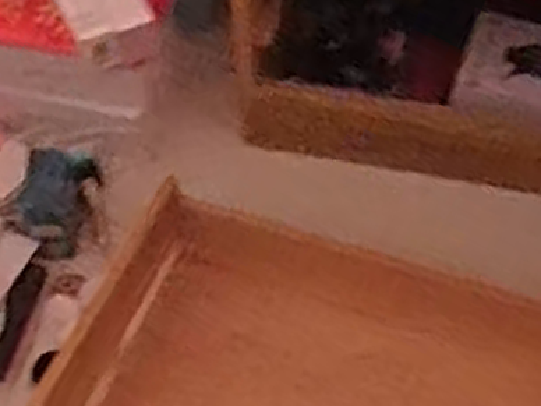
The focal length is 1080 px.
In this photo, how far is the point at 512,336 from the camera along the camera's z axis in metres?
0.95

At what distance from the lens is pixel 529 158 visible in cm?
92.9

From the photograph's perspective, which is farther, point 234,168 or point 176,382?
point 234,168

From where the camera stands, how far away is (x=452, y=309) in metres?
0.94

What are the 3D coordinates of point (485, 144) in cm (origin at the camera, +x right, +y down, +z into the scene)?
(18.6, -5.1, 93.6)

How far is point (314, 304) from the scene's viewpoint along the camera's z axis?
92.4 cm

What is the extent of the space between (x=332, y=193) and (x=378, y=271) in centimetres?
10.8

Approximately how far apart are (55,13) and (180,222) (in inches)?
8.40

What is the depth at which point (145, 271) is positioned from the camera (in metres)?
0.87

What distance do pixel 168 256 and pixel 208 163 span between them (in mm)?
128

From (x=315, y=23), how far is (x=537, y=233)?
0.939ft

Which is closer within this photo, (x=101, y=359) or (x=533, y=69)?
(x=101, y=359)

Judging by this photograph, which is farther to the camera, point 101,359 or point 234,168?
point 234,168

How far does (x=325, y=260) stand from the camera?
92.1 centimetres

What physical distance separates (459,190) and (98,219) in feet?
1.11

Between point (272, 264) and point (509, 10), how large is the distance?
12.72 inches

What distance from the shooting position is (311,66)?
3.361 feet

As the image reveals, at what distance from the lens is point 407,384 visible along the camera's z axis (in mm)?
942

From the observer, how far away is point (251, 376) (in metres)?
0.91

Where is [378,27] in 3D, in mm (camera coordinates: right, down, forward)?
(103, -167, 1030)

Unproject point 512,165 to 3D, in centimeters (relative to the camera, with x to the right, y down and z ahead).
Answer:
(20.9, -3.3, 93.6)
